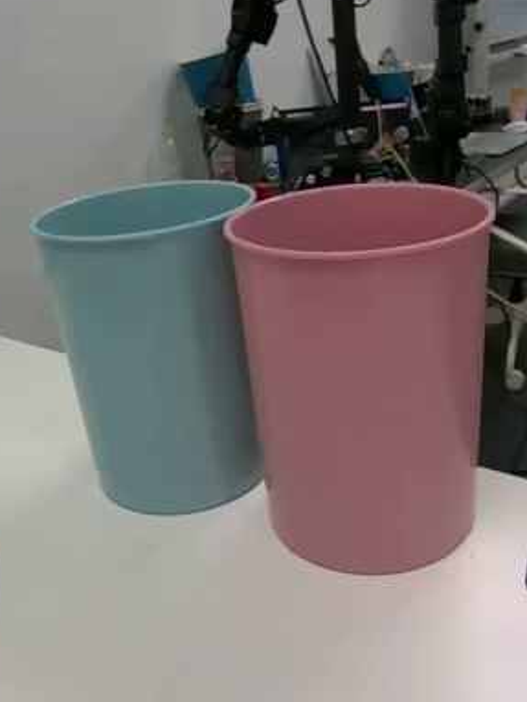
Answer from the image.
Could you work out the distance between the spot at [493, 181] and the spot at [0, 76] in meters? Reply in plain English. Going straight from the spot at [493, 181] to the spot at [0, 76] covers 1.33 metres.
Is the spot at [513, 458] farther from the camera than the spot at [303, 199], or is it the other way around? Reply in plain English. Ranking the spot at [513, 458] and the spot at [303, 199] by depth, the farther comes out as the spot at [513, 458].
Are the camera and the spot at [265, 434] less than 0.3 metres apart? No.
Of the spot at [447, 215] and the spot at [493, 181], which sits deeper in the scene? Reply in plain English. Looking at the spot at [447, 215] and the spot at [493, 181], the one further back is the spot at [493, 181].
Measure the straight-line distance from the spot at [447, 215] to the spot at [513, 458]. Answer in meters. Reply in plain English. The spot at [447, 215] and the spot at [513, 458] sit about 1.64 metres from each other.
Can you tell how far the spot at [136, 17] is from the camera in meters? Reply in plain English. The depth at the spot at [136, 17] is 1.92 metres.
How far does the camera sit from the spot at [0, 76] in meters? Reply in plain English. The depth of the spot at [0, 76] is 1.65 metres.
